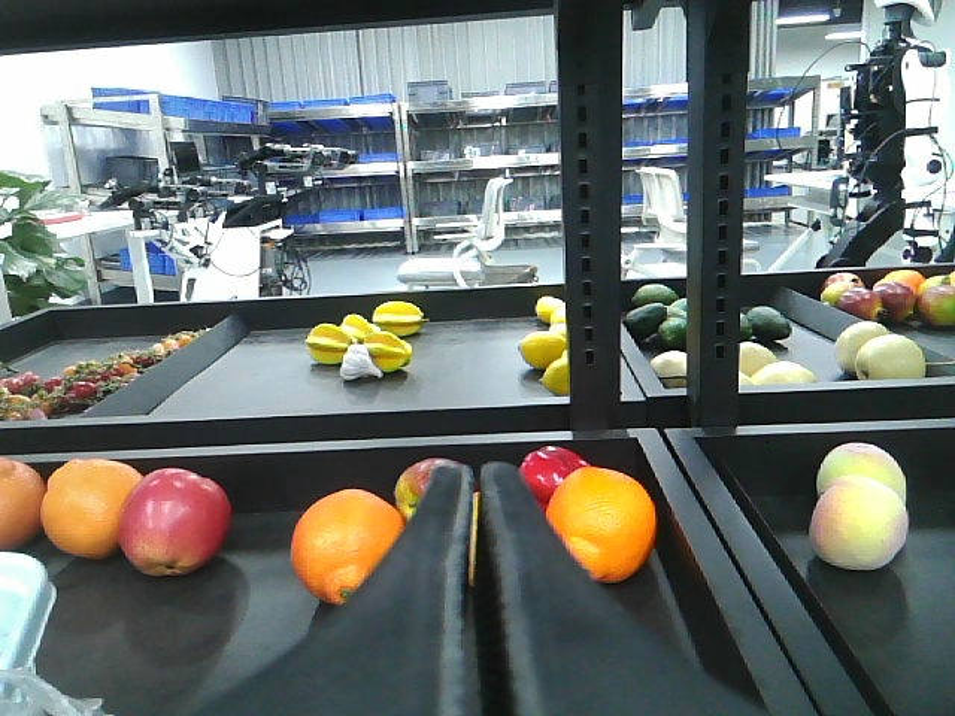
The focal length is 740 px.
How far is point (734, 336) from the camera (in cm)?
75.2
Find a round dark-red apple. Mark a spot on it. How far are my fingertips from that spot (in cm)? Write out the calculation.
Where the fingertips would meet: pixel (481, 519), depth ≈ 12.0 cm
Round dark-red apple: pixel (176, 513), depth ≈ 64.8 cm
Ahead = object depth - fingertip depth = 64.8 - 12.0 = 52.8 cm
Right of the fingertips ≈ -26.5 cm
Down from the fingertips ≈ 12.6 cm
Straight-line distance = sqrt(ahead^2 + right^2 + down^2) = sqrt(52.8^2 + (-26.5)^2 + 12.6^2) = 60.4 cm
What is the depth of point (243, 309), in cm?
153.2
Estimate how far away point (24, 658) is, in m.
0.343
